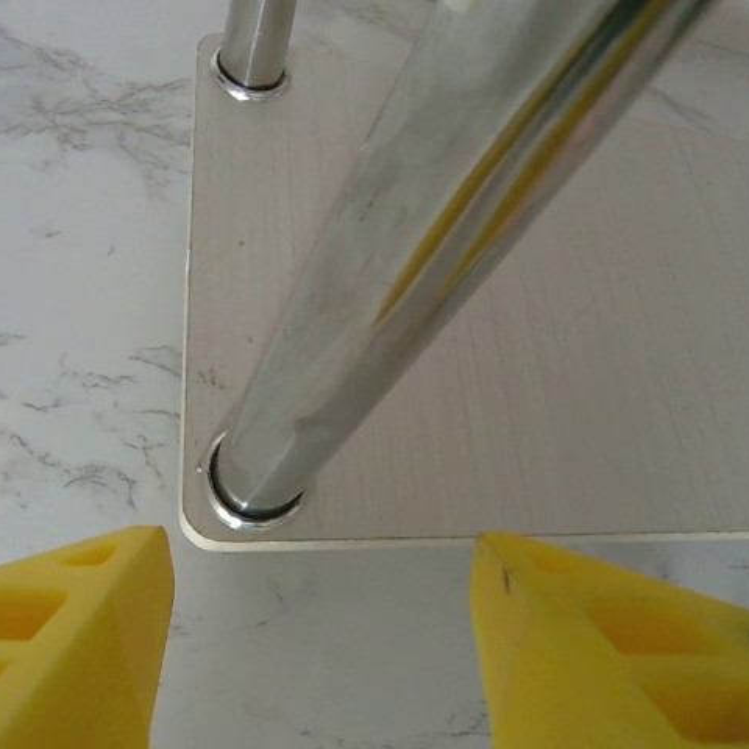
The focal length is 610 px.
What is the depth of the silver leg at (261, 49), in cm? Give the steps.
True size ~ 2.4 cm
Opposite edges: (222, 45), (286, 52)
Size in pixels = sqrt((286 - 222)**2 + (52 - 45)**2) = 64 px
Depth = focal length * true size / size in pixels = 610 * 2.4 / 64 = 22.9 cm
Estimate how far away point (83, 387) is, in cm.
23.4
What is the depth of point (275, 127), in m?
0.23
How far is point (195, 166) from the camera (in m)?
0.21
